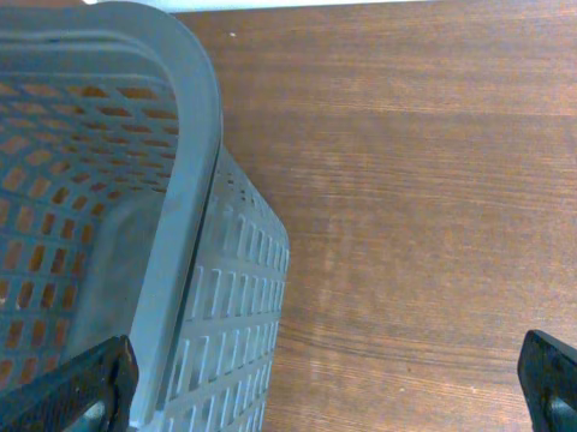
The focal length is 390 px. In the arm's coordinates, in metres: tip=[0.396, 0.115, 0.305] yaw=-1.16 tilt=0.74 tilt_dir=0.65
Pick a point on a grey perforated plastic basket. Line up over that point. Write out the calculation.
Grey perforated plastic basket: pixel (117, 234)
Where the gripper would land: (395, 328)
Error right in the image ~ -0.316 m
Error up in the image ~ 0.101 m
Image right, in the arm's axes = (cos(yaw), sin(yaw)) = (cos(-1.16), sin(-1.16)) = (0.399, -0.917)
Image up, in the arm's axes = (-sin(yaw), cos(yaw)) = (0.917, 0.399)
Move = error right * image right + error up * image up = -0.316 * (0.399, -0.917) + 0.101 * (0.917, 0.399) = (-0.033, 0.330) m
New position = tip + move = (0.396, 0.115) + (-0.033, 0.330) = (0.363, 0.445) m
Distance to move = sqrt((-0.033)**2 + 0.330**2) = 0.332 m
Lined up to begin with (within 0.02 m)? 0.332 >= 0.02, so no
